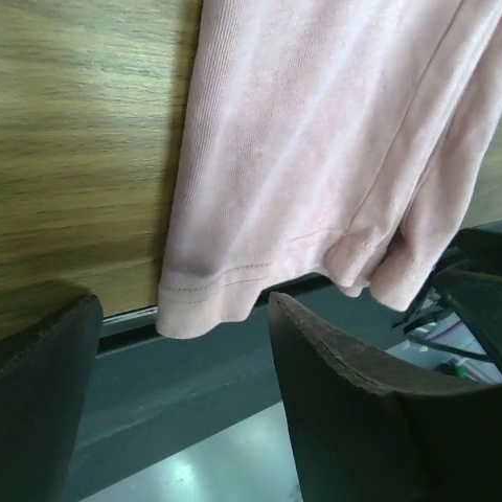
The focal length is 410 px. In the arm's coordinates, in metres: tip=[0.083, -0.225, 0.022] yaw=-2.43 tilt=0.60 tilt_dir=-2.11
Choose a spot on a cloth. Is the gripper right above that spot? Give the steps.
Cloth: at (343, 117)
Where the gripper would land: (160, 275)
Error right in the picture ≈ 0.088 m
Error up in the picture ≈ 0.043 m
Picture right, in the arm's axes = (cos(yaw), sin(yaw)) = (cos(-2.43), sin(-2.43)) = (-0.757, -0.653)
Picture up, in the arm's axes = (-sin(yaw), cos(yaw)) = (0.653, -0.757)
Move = error right × picture right + error up × picture up = 0.088 × (-0.757, -0.653) + 0.043 × (0.653, -0.757) = (-0.039, -0.090) m
Goal = tip + move = (0.083, -0.225) + (-0.039, -0.090) = (0.044, -0.315) m
Length of the move = √((-0.039)² + (-0.090)²) = 0.098 m
Lined up (within 0.02 m)? 0.098 ≥ 0.02, so no
